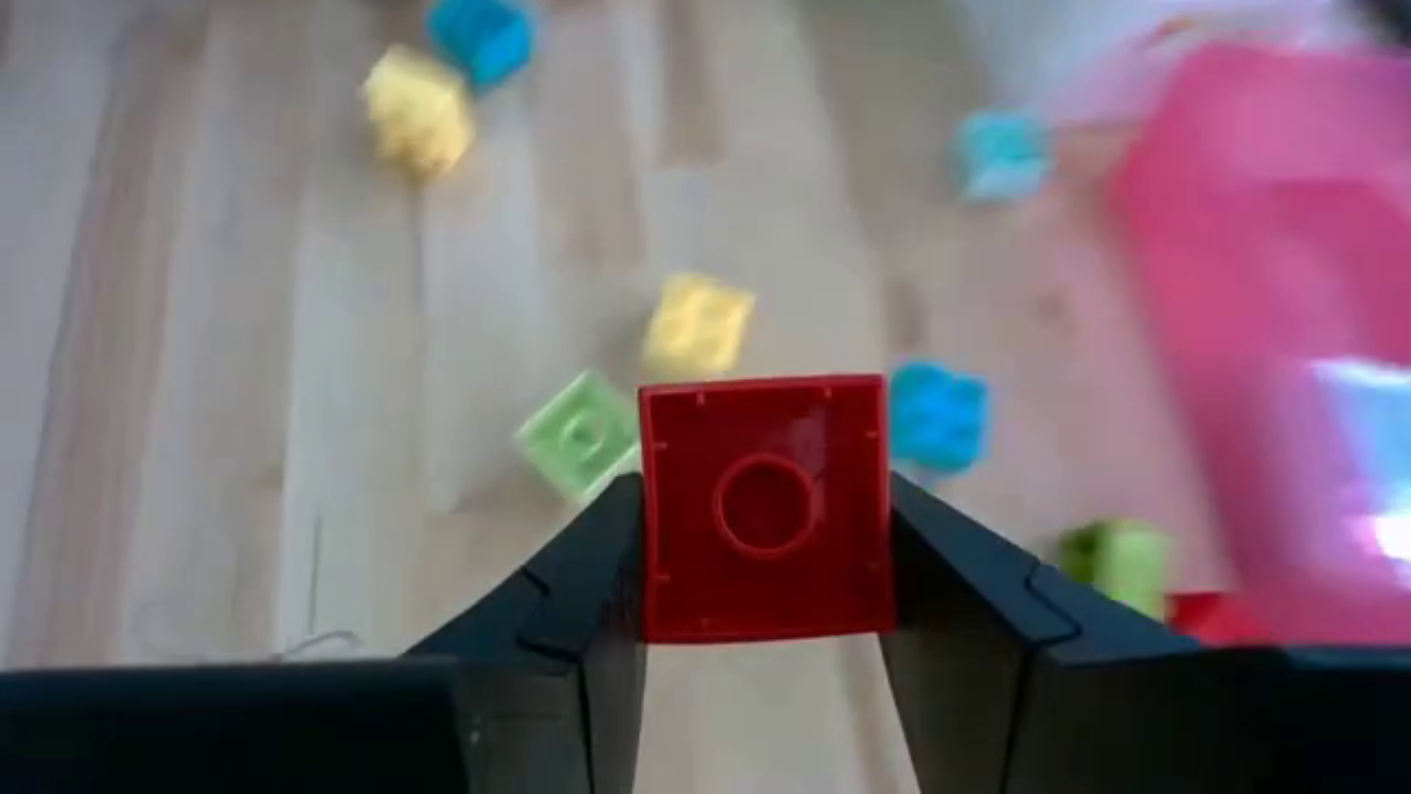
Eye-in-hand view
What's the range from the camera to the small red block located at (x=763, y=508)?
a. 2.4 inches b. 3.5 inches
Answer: b
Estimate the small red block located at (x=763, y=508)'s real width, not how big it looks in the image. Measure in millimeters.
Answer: 30 millimeters
